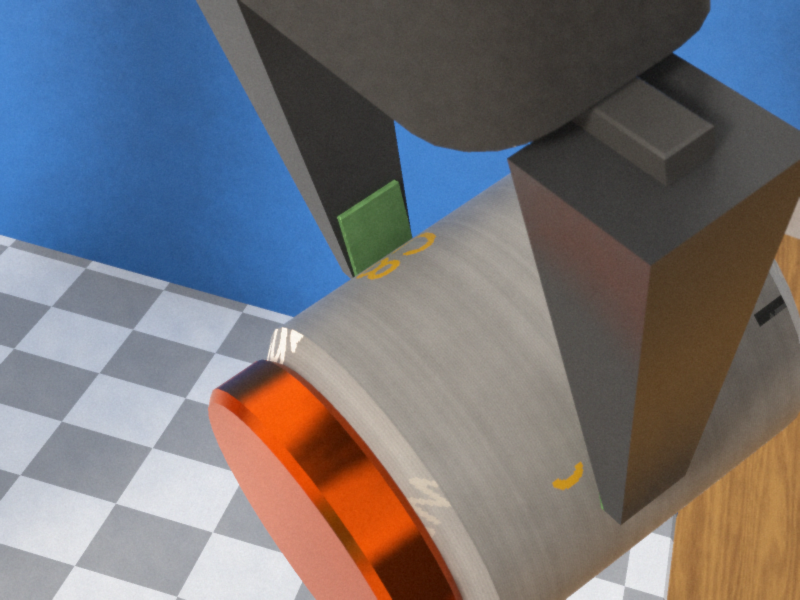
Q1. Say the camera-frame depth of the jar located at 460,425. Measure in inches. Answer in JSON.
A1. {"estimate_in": 11.4}

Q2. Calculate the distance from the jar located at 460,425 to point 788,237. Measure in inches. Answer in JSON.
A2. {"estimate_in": 111.4}

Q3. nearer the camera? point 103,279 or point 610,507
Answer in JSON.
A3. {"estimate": "point 610,507"}

